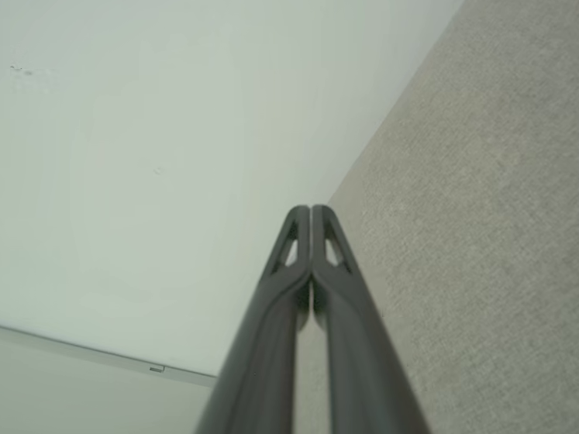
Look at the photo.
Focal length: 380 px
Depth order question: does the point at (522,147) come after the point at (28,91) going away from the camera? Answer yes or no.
no
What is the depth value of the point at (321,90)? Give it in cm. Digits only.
59.7
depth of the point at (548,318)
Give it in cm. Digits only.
16.6
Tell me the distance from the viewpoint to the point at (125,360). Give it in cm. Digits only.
110.7
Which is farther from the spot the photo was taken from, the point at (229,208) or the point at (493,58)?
point at (229,208)
